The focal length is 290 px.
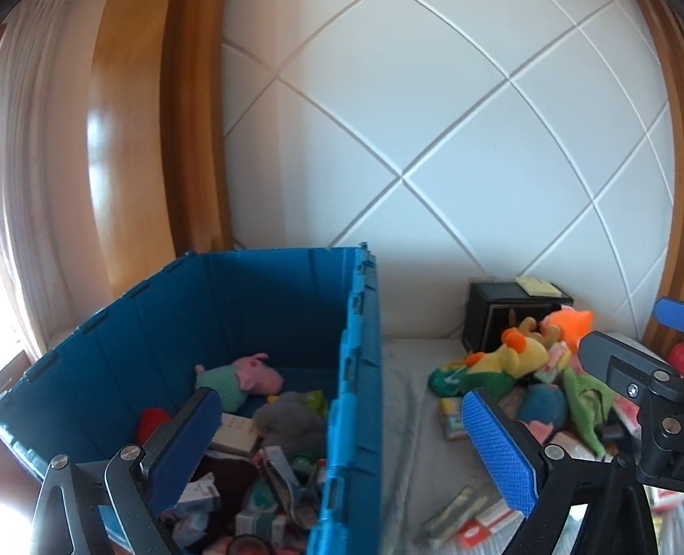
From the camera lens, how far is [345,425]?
0.553 ft

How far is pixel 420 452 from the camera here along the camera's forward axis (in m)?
0.44

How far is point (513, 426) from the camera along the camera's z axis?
76 mm

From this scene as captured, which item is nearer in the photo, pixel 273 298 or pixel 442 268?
pixel 273 298

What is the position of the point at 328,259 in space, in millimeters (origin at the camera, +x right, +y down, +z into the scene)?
(-27, -38, 608)

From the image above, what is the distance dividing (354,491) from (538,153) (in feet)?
2.76

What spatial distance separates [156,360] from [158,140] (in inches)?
19.57

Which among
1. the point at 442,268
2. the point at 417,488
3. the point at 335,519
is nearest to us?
the point at 335,519

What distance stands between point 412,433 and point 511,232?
22.48 inches

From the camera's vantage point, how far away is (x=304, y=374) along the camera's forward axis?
0.67 m

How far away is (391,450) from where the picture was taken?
1.501 feet

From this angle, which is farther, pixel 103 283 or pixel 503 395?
pixel 103 283

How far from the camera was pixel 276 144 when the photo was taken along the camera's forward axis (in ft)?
2.24

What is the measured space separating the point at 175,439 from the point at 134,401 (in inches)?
17.37

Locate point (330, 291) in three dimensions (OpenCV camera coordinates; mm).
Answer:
(-25, 29, 628)

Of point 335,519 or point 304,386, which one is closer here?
point 335,519

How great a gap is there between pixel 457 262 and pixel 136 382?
777 millimetres

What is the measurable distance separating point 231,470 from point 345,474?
0.28m

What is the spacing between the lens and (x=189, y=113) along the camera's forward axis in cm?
56.1

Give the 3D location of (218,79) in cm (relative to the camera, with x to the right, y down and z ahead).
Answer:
(-30.6, -50.6, 56.8)

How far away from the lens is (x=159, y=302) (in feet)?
1.56

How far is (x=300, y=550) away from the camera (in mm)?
239

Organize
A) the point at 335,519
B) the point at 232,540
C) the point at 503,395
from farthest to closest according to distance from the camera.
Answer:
1. the point at 503,395
2. the point at 232,540
3. the point at 335,519
